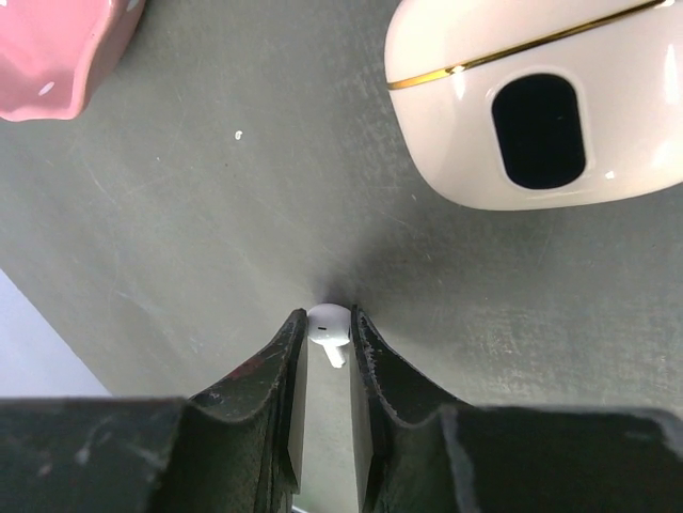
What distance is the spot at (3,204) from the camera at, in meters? Maybe 0.290 m.
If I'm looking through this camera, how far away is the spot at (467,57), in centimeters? I'd estimate 6.4 cm.
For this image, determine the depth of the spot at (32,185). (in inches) Looks like 9.6 in.
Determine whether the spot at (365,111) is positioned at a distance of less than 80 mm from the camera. no
